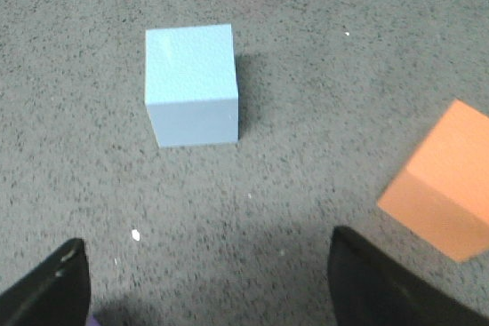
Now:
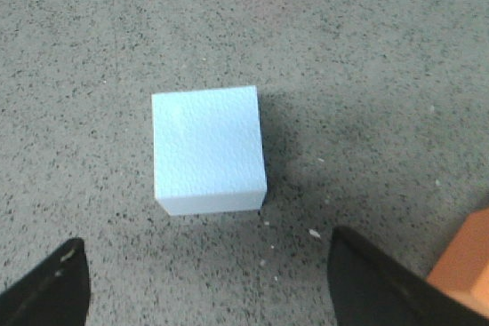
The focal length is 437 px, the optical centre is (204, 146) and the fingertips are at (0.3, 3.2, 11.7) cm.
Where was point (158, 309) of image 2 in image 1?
[146, 221]
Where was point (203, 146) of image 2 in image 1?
[186, 66]
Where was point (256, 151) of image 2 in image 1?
[229, 69]
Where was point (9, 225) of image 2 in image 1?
[18, 154]
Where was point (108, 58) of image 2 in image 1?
[111, 27]
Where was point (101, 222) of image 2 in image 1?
[99, 152]
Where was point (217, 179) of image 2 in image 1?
[197, 89]
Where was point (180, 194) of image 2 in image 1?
[165, 101]
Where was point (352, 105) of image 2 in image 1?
[317, 62]
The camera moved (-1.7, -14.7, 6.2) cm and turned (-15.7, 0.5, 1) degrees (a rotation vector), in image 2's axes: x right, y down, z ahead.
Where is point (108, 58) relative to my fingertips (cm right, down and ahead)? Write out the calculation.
Same point in image 1: (111, 27)
Lens distortion: small
With the camera's turn undone = (111, 27) rotated by (15.7, -0.5, -1) degrees = (92, -114)
Disparity in y = -114 − 58 = -172 px
Pixels from centre = -114 − 146 = -260 px
Depth = (focal length × move down − pixels from centre × move ahead) ÷ disparity = (437 × (-14.7) − (-260) × 6.2) ÷ (-172) = (-6423.9 − (-1612)) ÷ (-172) = -4811.9 ÷ (-172) = 28.0 cm
Right of the camera = (x − centre x) × depth ÷ focal length = (108 − 204) × 28.0 ÷ 437 = -6.2 cm
Down from the camera = (y − centre y) × depth ÷ focal length = (58 − 146) × 28.0 ÷ 437 = -5.6 cm
From the fingertips = (right, down, depth) − fingertips = (-6.2, -5.6, 28.0) − (0.3, 3.2, 11.7) = (-6.5, -8.8, 16.3) cm
Between the fingers? no
